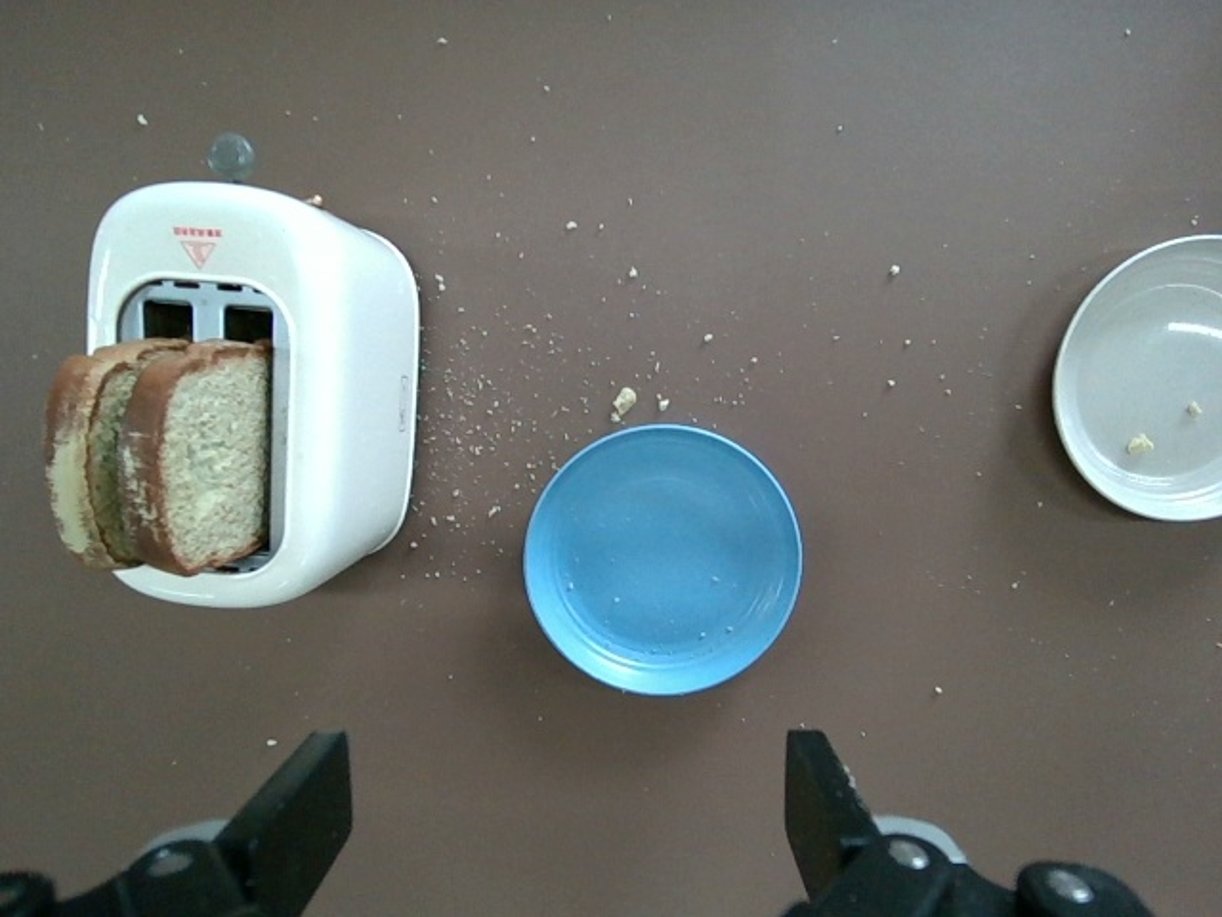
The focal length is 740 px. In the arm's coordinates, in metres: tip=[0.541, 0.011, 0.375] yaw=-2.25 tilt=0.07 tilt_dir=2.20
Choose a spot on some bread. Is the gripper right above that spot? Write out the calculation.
Bread: pixel (90, 386)
Going straight down, the gripper lands at: (612, 473)
Error right in the image ≈ -0.213 m
Error up in the image ≈ 0.076 m
Image right, in the arm's axes = (cos(yaw), sin(yaw)) = (cos(-2.25), sin(-2.25)) = (-0.628, -0.778)
Image up, in the arm's axes = (-sin(yaw), cos(yaw)) = (0.778, -0.628)
Move = error right × image right + error up × image up = -0.213 × (-0.628, -0.778) + 0.076 × (0.778, -0.628) = (0.193, 0.118) m
Target = tip + move = (0.541, 0.011) + (0.193, 0.118) = (0.734, 0.129) m
Distance to move = √(0.193² + 0.118²) = 0.226 m
Lined up (within 0.02 m)? 0.226 ≥ 0.02, so no
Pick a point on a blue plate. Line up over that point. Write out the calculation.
Blue plate: pixel (663, 539)
Going straight down, the gripper lands at: (612, 473)
Error right in the image ≈ 0.037 m
Error up in the image ≈ -0.050 m
Image right, in the arm's axes = (cos(yaw), sin(yaw)) = (cos(-2.25), sin(-2.25)) = (-0.628, -0.778)
Image up, in the arm's axes = (-sin(yaw), cos(yaw)) = (0.778, -0.628)
Move = error right × image right + error up × image up = 0.037 × (-0.628, -0.778) + (-0.050) × (0.778, -0.628) = (-0.062, 0.003) m
Target = tip + move = (0.541, 0.011) + (-0.062, 0.003) = (0.479, 0.014) m
Distance to move = √((-0.062)² + 0.003²) = 0.062 m
Lined up before moving (within 0.02 m)? 0.062 ≥ 0.02, so no
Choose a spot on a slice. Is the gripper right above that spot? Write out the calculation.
Slice: pixel (193, 440)
Going straight down, the gripper lands at: (612, 473)
Error right in the image ≈ -0.182 m
Error up in the image ≈ 0.051 m
Image right, in the arm's axes = (cos(yaw), sin(yaw)) = (cos(-2.25), sin(-2.25)) = (-0.628, -0.778)
Image up, in the arm's axes = (-sin(yaw), cos(yaw)) = (0.778, -0.628)
Move = error right × image right + error up × image up = -0.182 × (-0.628, -0.778) + 0.051 × (0.778, -0.628) = (0.154, 0.110) m
Target = tip + move = (0.541, 0.011) + (0.154, 0.110) = (0.695, 0.121) m
Distance to move = √(0.154² + 0.110²) = 0.189 m
Lined up (within 0.02 m)? 0.189 ≥ 0.02, so no
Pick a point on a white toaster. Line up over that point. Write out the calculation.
White toaster: pixel (197, 258)
Going straight down, the gripper lands at: (612, 473)
Error right in the image ≈ -0.200 m
Error up in the image ≈ 0.137 m
Image right, in the arm's axes = (cos(yaw), sin(yaw)) = (cos(-2.25), sin(-2.25)) = (-0.628, -0.778)
Image up, in the arm's axes = (-sin(yaw), cos(yaw)) = (0.778, -0.628)
Move = error right × image right + error up × image up = -0.200 × (-0.628, -0.778) + 0.137 × (0.778, -0.628) = (0.232, 0.070) m
Target = tip + move = (0.541, 0.011) + (0.232, 0.070) = (0.773, 0.081) m
Distance to move = √(0.232² + 0.070²) = 0.242 m
Lined up before moving (within 0.02 m)? 0.242 ≥ 0.02, so no
